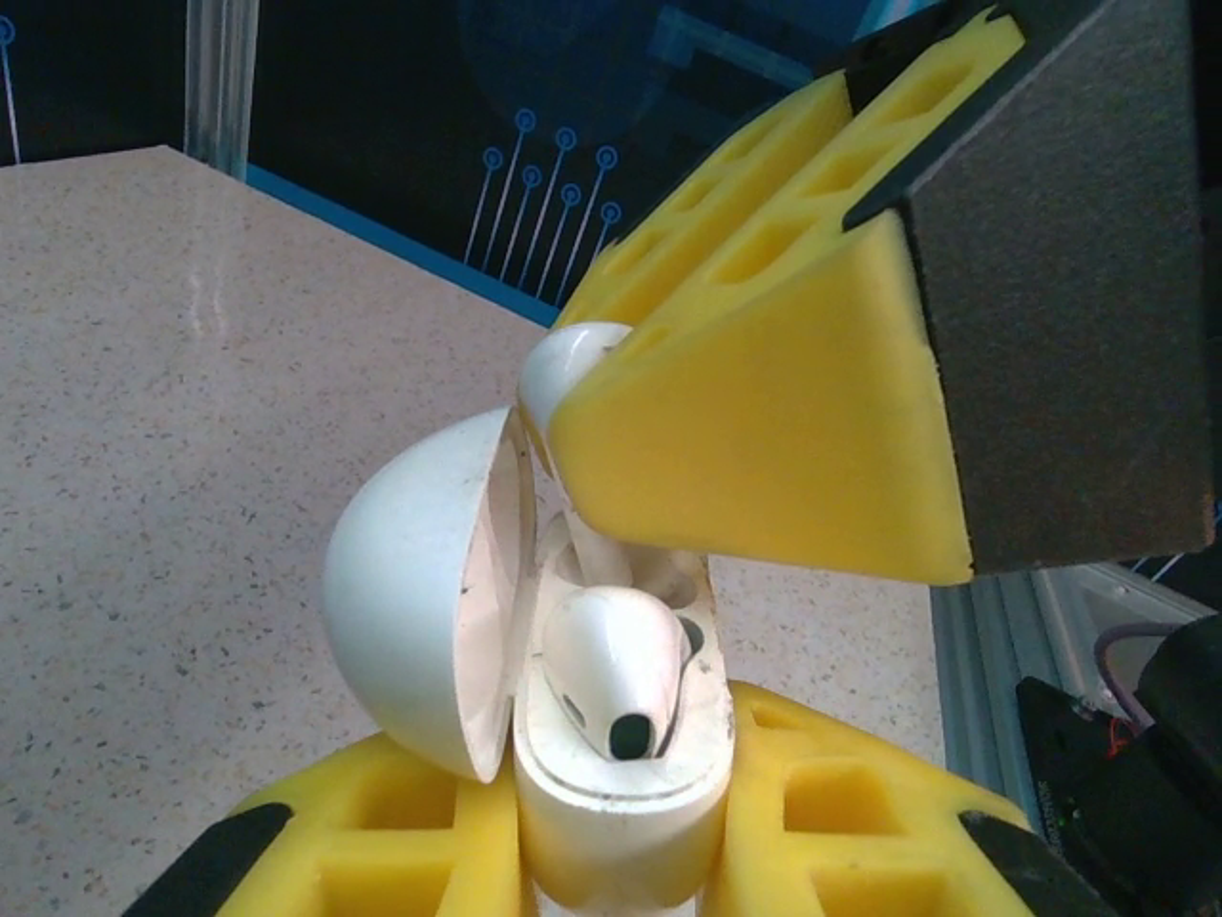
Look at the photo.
> Give three numbers, x, y, z, in centimeters: the position of the white earbud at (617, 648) relative to the camera, with axes x forward, y right, z up.
(6.3, 0.1, -1.6)
> Along the camera axes (x forward, y right, z up), how far is the lid from the camera in each direction? Give signed values in centimeters.
(6.1, -1.5, -0.8)
